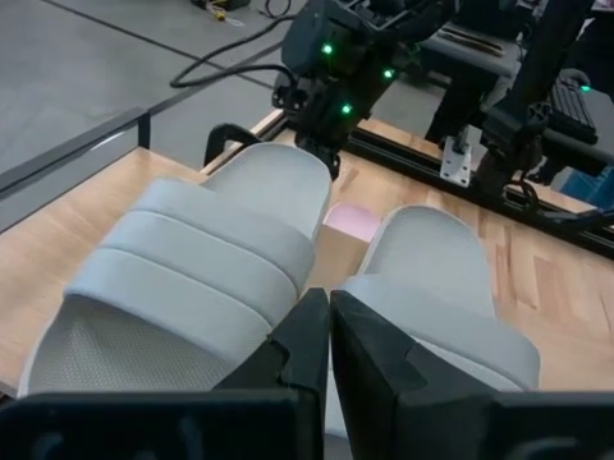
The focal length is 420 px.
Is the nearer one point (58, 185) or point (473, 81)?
point (58, 185)

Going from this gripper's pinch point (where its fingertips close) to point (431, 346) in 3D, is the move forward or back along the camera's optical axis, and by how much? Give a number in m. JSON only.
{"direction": "forward", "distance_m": 0.069}

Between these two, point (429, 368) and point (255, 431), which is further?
point (429, 368)

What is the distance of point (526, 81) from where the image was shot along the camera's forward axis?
0.591 metres

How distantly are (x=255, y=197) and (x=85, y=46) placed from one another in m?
2.682

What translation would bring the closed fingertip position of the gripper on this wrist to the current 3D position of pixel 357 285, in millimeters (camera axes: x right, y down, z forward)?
(18, 6, 87)

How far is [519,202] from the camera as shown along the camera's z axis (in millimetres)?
704

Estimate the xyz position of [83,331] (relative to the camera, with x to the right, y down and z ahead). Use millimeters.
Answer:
(-103, 47, 187)

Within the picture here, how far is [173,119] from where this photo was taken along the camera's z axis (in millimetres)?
1969

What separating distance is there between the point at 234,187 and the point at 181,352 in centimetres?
13.4

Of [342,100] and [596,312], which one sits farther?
[596,312]

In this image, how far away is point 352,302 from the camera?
0.097 meters

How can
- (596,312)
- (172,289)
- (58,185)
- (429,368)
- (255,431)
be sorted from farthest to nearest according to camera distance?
(596,312)
(58,185)
(172,289)
(429,368)
(255,431)

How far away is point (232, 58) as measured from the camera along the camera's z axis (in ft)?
8.753

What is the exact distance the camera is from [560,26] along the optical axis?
536 millimetres

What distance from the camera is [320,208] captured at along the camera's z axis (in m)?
0.289

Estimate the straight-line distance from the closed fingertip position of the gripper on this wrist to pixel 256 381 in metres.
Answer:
0.052

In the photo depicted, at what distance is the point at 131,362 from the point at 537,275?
0.594 meters

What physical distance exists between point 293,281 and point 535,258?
56.6cm

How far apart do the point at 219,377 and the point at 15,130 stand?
1.884m

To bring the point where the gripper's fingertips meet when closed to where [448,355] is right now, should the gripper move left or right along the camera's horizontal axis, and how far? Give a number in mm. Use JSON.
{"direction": "right", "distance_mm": 54}

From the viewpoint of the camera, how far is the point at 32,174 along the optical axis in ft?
0.780

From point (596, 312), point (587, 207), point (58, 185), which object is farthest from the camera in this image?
point (587, 207)

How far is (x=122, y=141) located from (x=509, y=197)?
0.616m

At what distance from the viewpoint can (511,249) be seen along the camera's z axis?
644 mm

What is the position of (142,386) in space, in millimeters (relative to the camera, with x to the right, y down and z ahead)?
(-73, 69, 179)

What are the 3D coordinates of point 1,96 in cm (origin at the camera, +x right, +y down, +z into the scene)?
(-135.8, -59.5, 178.0)
